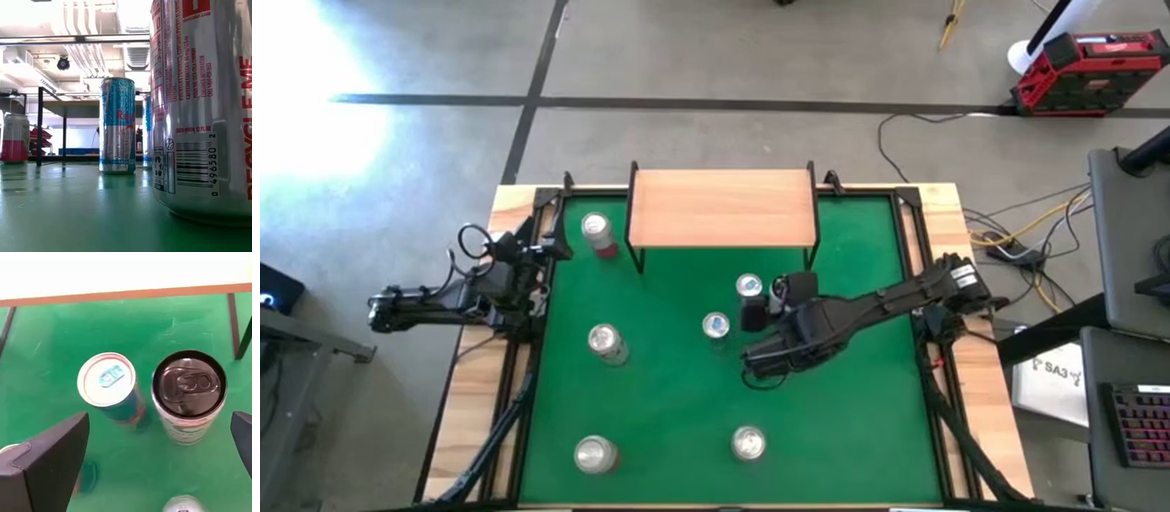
Question: Relative to where the hand is now, is the black-topped can near column 188, row 389 left or right? Reply in plain English.
Answer: My answer: right.

Question: How far must you still advance to be level with the black-topped can near column 188, row 389? Reply in plain English.
Answer: Roughly 2.3 inches.

Question: Which way should the end effector shift to line up with the slim blue can near column 109, row 386, left or right? Reply in plain English.
Answer: Left, that's it.

